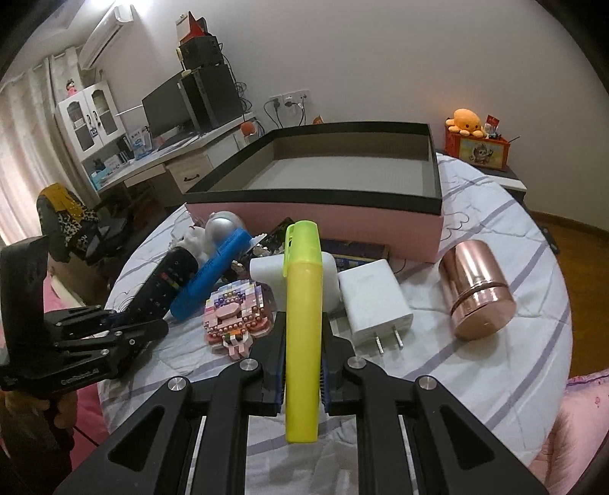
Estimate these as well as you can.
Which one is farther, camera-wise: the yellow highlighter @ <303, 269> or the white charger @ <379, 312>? the white charger
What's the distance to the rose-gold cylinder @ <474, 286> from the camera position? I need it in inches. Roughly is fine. approx. 4 inches
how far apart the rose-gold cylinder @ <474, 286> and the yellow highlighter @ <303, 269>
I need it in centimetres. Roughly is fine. approx. 10 centimetres
